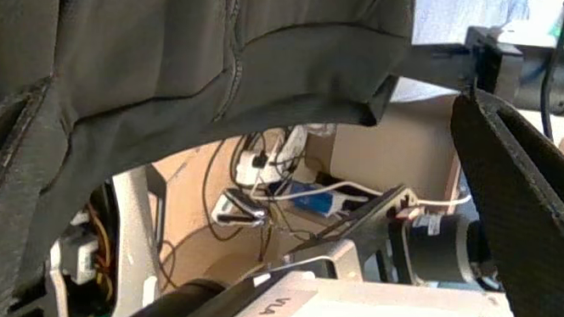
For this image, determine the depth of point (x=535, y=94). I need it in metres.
about 0.423 m
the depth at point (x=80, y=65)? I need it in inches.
about 9.1 in
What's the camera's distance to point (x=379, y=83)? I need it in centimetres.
about 43.1 cm
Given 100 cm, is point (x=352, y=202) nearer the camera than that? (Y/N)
N
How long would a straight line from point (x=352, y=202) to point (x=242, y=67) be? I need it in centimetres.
about 135.9 cm
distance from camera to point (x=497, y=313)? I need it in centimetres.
about 41.9 cm
